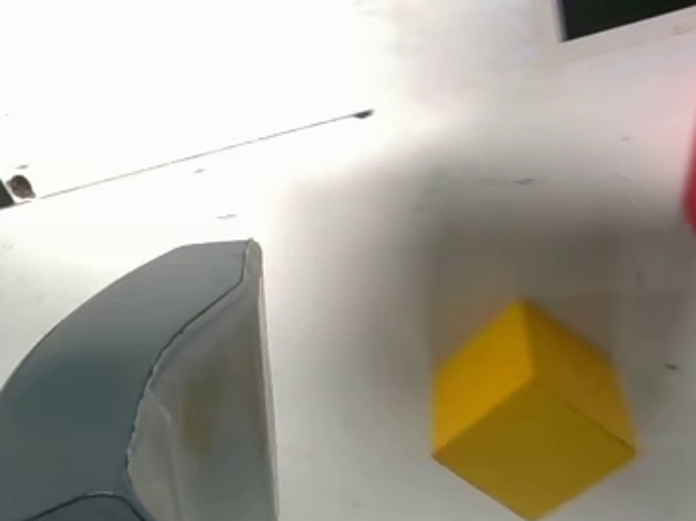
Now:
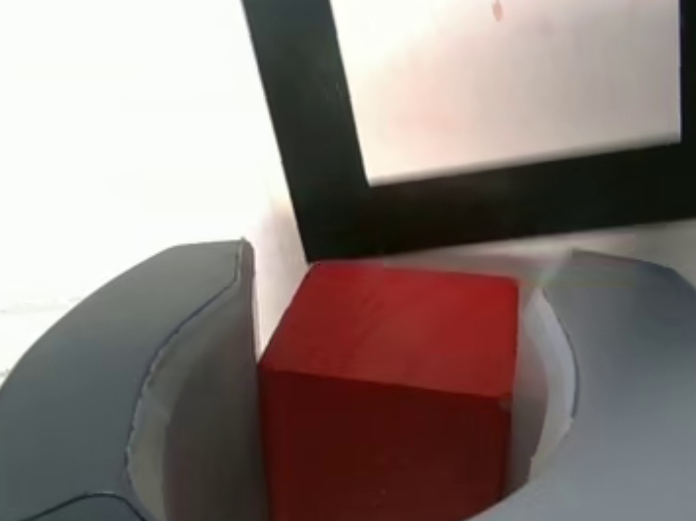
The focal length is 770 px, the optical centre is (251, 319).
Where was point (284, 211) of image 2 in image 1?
out of view
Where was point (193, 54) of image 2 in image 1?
out of view
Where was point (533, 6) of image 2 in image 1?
out of view
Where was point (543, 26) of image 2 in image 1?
out of view
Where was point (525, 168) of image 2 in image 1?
out of view
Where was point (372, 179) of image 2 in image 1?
out of view
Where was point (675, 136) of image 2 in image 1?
out of view
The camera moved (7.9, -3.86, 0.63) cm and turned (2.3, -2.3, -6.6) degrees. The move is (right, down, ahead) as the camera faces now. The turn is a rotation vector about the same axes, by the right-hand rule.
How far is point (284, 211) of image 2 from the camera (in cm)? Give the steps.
In image 1: out of view, so can't triangulate
Estimated depth ≈ 17.8 cm
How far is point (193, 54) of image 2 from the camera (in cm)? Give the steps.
In image 1: out of view, so can't triangulate
Estimated depth ≈ 16.6 cm
